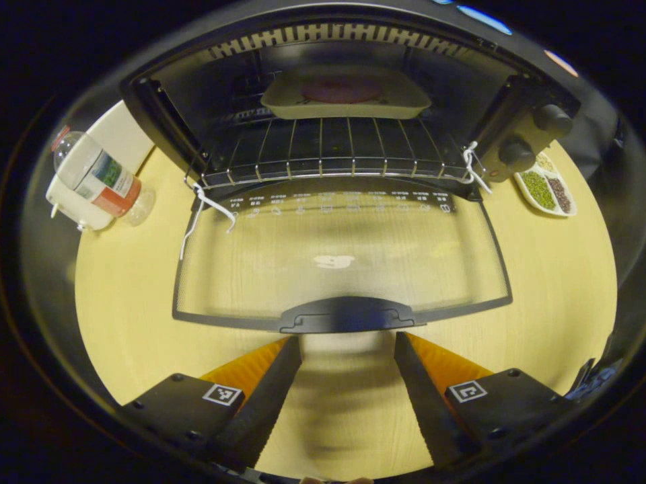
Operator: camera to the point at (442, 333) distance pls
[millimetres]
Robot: Looks like 149 millimetres.
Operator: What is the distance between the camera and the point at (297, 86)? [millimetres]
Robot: About 180 millimetres from the camera.
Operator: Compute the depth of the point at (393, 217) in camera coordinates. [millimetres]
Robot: Around 184 millimetres.
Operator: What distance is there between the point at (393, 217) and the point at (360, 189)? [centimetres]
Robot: My estimate is 4.3 centimetres.
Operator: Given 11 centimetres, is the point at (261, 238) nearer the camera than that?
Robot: No
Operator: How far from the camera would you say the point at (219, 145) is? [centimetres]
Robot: The camera is 17.0 centimetres from the point at (219, 145).
